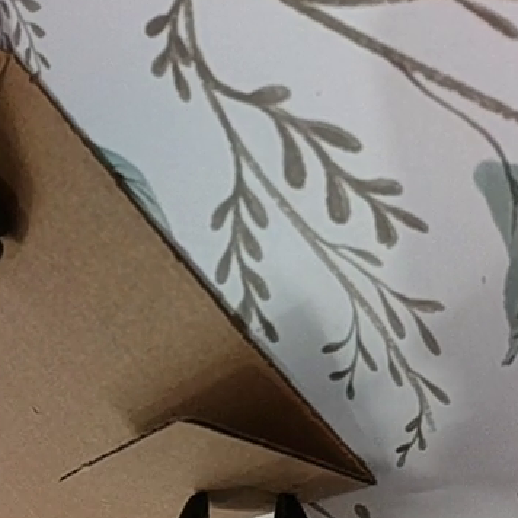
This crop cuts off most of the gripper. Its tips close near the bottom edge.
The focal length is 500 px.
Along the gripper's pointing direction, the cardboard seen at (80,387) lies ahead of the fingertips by 0.027 m.
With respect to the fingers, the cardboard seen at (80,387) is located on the left.
